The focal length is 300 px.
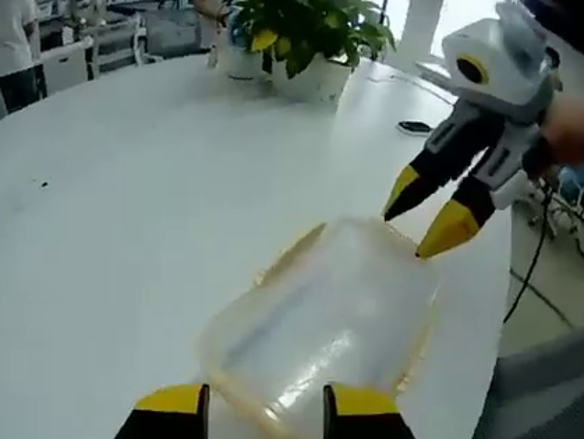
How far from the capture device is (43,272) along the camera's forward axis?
0.226m

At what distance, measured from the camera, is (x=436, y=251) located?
18.4 cm

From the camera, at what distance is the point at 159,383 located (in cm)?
18.0

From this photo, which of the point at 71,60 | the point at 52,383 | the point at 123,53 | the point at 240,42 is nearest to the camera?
the point at 52,383

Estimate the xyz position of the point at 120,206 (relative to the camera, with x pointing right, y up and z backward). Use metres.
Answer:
(-0.206, 0.019, -0.315)

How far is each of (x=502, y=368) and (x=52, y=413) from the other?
42.4 centimetres

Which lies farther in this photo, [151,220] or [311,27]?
[311,27]

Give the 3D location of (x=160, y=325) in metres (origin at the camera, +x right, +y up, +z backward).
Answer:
(-0.109, -0.087, -0.217)

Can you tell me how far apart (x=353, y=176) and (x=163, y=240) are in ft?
0.931

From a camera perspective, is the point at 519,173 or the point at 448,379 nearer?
the point at 519,173

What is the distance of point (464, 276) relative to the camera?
1.041 feet

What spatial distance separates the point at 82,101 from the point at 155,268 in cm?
65.1

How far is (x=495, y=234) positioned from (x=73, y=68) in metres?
3.407

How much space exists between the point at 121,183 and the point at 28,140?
0.369 meters

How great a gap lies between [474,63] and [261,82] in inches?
27.11

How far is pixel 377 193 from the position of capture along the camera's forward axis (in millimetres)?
415

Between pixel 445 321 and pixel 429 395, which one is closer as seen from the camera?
pixel 429 395

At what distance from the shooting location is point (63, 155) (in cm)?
39.0

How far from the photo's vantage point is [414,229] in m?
0.368

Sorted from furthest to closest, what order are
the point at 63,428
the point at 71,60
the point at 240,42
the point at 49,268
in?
the point at 71,60, the point at 240,42, the point at 49,268, the point at 63,428

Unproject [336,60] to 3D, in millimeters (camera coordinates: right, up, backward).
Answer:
(104, 355, -587)

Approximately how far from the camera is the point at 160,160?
397 millimetres

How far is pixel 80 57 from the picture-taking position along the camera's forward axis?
207.3cm
